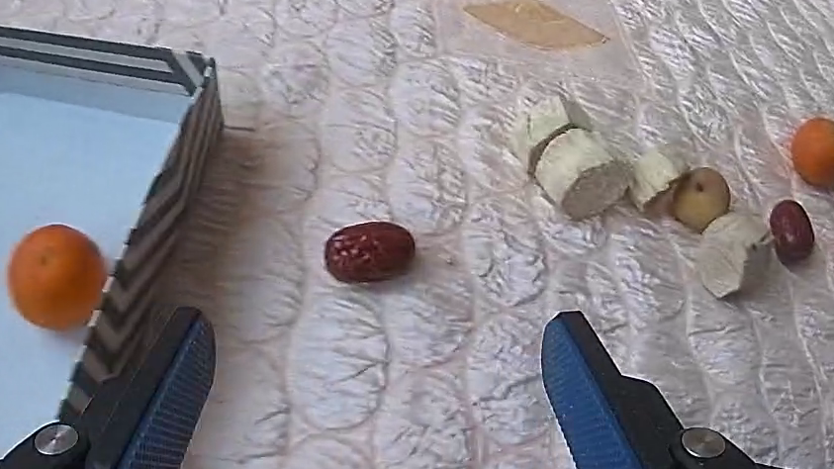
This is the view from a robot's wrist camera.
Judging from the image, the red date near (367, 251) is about 2.9 cm long.
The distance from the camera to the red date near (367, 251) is 18.9 cm.
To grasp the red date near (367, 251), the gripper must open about 1.9 cm.
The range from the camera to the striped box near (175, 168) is 18.1 cm.
